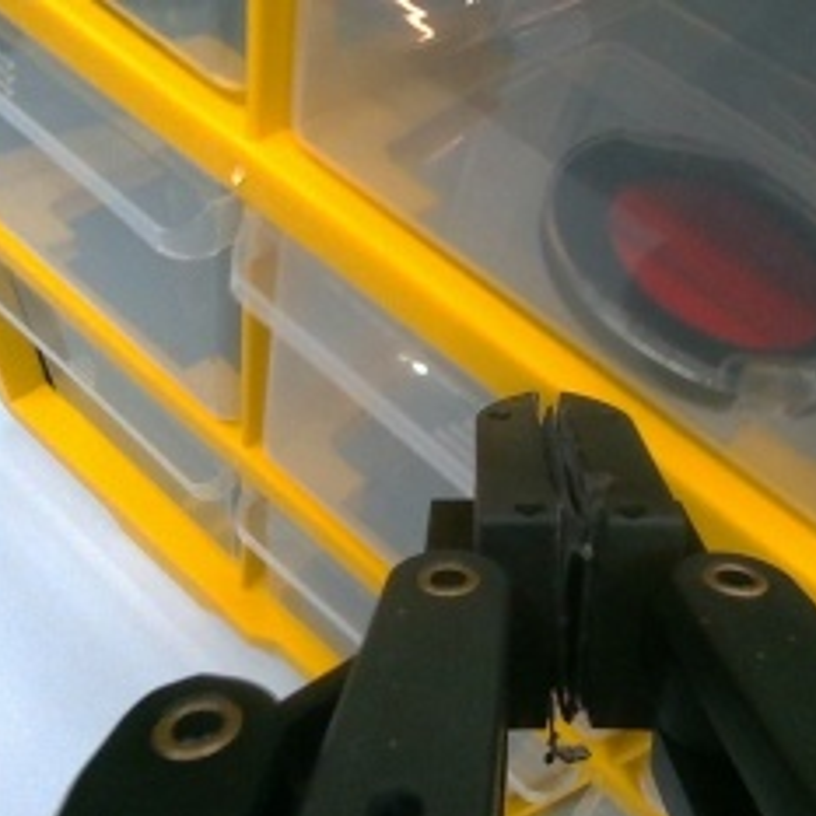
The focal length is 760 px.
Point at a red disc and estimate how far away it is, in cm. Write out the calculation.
Position in the image: (712, 253)
Endpoints: (688, 325), (752, 197)
Size in pixels = √((752 − 688)² + (325 − 197)²) = 143 px
Real size ≈ 1.9 cm
Depth = focal length × real size ÷ size in pixels = 760 × 1.9 ÷ 143 = 10.1 cm
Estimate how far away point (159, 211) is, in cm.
14.2
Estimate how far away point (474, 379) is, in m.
0.12
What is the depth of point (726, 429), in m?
0.11
